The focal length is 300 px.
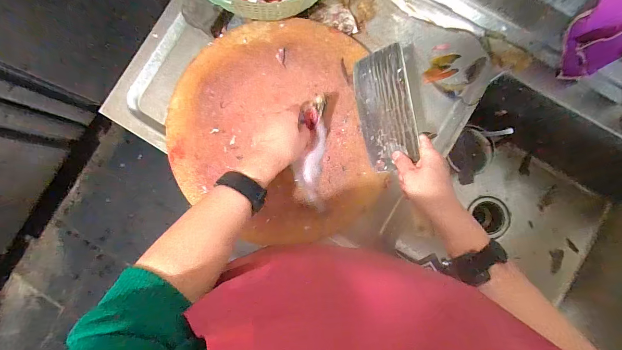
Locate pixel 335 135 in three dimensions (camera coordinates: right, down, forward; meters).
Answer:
(0.045, -0.072, 0.535)

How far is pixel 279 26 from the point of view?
556 mm

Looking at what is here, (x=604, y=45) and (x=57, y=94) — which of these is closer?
(x=604, y=45)

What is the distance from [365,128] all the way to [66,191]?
58.16 inches

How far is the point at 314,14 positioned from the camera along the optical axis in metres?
0.571

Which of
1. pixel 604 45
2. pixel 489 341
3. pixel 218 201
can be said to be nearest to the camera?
pixel 489 341

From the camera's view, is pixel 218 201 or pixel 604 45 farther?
pixel 604 45

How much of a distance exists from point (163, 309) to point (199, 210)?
113mm

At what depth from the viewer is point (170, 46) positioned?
23.61 inches

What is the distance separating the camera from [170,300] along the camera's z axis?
0.266m

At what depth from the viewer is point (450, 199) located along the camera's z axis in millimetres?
388

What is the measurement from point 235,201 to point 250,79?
0.283 meters

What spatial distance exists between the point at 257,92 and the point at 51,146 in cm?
115.7

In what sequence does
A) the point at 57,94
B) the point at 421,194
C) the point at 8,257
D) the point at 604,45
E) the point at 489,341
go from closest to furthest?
the point at 489,341 → the point at 421,194 → the point at 604,45 → the point at 57,94 → the point at 8,257

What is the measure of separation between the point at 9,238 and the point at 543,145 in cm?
193.5

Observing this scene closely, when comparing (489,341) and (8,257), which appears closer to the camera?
(489,341)

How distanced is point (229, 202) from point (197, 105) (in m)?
0.269

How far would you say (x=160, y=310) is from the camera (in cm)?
25.3

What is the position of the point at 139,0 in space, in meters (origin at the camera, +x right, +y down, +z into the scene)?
(-0.605, -0.615, 1.046)

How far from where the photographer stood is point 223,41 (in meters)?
0.552

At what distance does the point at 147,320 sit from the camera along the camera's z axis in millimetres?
244

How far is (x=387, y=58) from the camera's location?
460 millimetres

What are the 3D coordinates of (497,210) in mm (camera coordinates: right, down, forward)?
(512, 98, 812)
